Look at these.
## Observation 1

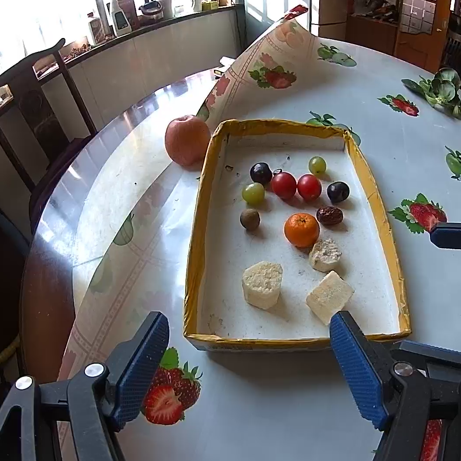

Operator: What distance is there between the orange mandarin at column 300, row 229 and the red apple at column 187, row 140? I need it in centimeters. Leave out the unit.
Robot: 19.7
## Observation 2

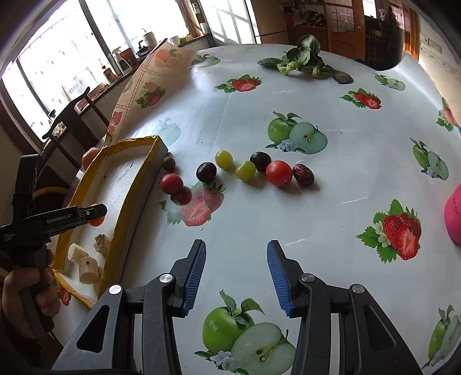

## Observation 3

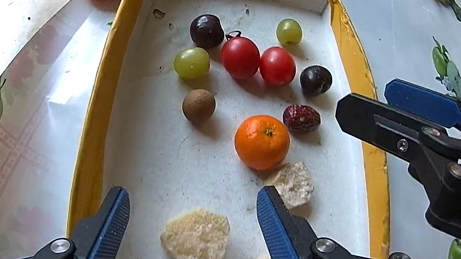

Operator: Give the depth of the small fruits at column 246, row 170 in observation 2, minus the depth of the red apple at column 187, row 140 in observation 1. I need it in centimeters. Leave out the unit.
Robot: -12.2
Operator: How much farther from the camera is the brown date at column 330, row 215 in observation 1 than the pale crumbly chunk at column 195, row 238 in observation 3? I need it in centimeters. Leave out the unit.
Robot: 15.2
